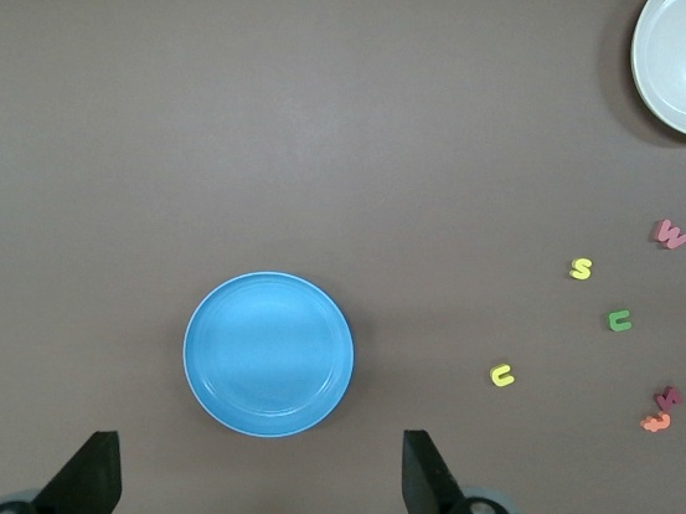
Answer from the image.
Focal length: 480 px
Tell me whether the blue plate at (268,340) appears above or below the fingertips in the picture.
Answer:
above
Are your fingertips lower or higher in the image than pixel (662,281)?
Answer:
lower
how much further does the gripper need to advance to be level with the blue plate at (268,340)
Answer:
0.406 m
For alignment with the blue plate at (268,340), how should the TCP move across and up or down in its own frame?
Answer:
0.019 m to the left, then 0.071 m down
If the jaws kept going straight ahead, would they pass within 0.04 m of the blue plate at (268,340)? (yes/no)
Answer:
no
